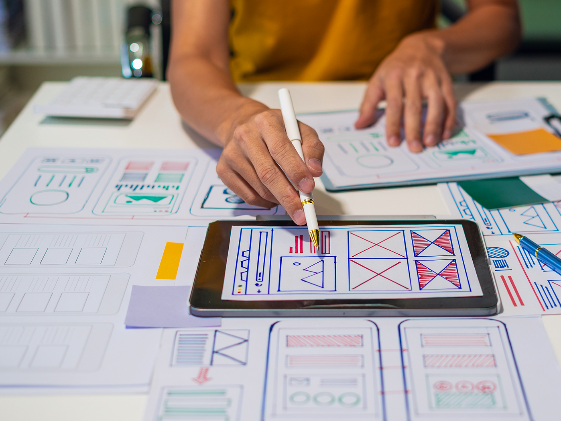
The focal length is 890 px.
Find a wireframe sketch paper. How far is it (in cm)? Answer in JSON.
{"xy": [358, 391], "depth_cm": 60.8}
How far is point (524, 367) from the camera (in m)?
0.63
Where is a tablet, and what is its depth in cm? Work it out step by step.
Location: (338, 306)
Edges: (196, 272), (490, 272)
Span in the image = 490 - 196 = 294 px
Physical span: about 22.6 cm
Distance = focal length * physical span / span in the image = 890 * 22.6 / 294 = 68.4 cm
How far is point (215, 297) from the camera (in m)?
0.67
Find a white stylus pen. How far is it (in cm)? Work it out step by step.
Location: (296, 144)
Edges: (283, 88), (317, 247)
Span in the image = sqrt((317 - 283)^2 + (247 - 88)^2) = 163 px
Physical span: about 14.4 cm
Distance = focal length * physical span / span in the image = 890 * 14.4 / 163 = 78.6 cm
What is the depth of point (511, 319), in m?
0.67
